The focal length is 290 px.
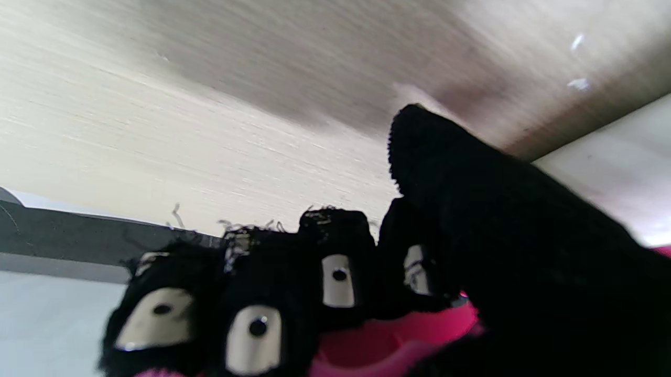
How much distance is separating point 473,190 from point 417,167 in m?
0.02

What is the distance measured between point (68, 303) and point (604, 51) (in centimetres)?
49.6

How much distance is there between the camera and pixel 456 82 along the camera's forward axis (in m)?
0.09

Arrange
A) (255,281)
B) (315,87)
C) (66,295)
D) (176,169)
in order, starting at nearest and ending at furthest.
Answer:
(255,281)
(315,87)
(176,169)
(66,295)

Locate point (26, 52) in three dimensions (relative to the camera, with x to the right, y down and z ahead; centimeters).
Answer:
(-10.7, -5.0, 9.9)

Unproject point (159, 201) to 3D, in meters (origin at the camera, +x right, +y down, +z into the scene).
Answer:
(-0.146, 0.008, 0.249)

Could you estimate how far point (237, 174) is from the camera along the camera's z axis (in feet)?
0.58

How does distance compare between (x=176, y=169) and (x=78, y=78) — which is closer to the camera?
(x=78, y=78)

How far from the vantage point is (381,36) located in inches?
3.12

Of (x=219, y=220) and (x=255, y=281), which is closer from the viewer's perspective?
(x=255, y=281)

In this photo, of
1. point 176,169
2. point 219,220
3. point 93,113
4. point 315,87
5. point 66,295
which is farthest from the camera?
point 66,295

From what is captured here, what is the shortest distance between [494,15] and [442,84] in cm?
2.4

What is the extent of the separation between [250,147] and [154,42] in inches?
2.45

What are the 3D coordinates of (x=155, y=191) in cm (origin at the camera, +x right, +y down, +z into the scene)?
(-13.6, 0.0, 22.6)

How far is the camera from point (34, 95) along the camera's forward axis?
0.405 ft

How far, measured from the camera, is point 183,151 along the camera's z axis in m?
0.16

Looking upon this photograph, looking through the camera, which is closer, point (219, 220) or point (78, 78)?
point (78, 78)

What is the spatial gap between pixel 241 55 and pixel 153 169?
131 mm

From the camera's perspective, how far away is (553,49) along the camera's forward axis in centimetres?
7.7

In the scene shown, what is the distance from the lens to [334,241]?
9.1cm

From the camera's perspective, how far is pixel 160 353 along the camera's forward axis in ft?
0.22

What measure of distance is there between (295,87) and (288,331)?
7.8cm

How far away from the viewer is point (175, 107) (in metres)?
0.12
